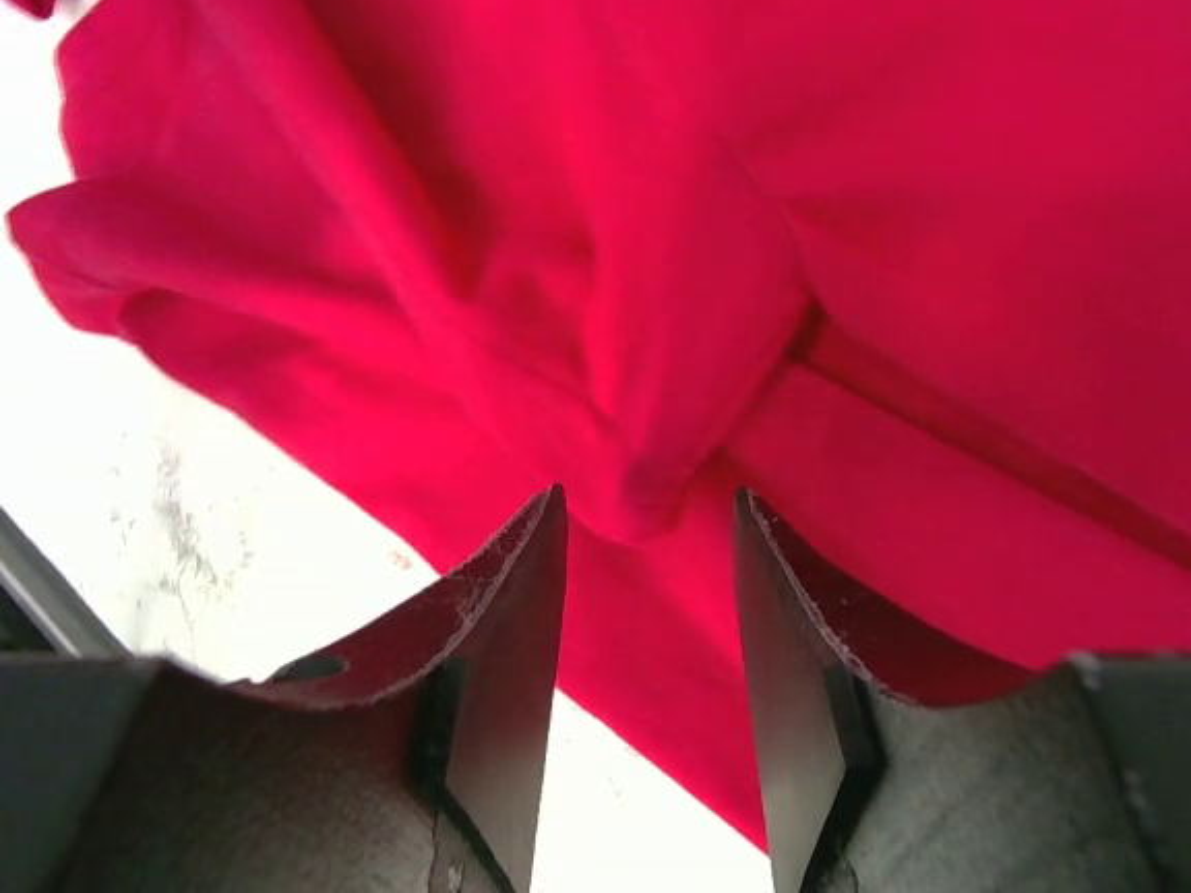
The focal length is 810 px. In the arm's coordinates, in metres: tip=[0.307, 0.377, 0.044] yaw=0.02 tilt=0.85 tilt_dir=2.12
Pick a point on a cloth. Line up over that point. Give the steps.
Cloth: pixel (898, 220)
Where the gripper would land: (683, 493)
Offset right in the picture ≈ 0.038 m
Offset up in the picture ≈ 0.052 m
Picture right, in the arm's axes = (cos(yaw), sin(yaw)) = (cos(0.02), sin(0.02)) = (1.000, 0.020)
Picture up, in the arm's axes = (-sin(yaw), cos(yaw)) = (-0.020, 1.000)
Move = offset right × picture right + offset up × picture up = 0.038 × (1.000, 0.020) + 0.052 × (-0.020, 1.000) = (0.037, 0.053) m
Goal = tip + move = (0.307, 0.377) + (0.037, 0.053) = (0.344, 0.430) m
Length of the move = √(0.037² + 0.053²) = 0.065 m
Lined up before the move (within 0.02 m)? 0.065 ≥ 0.02, so no
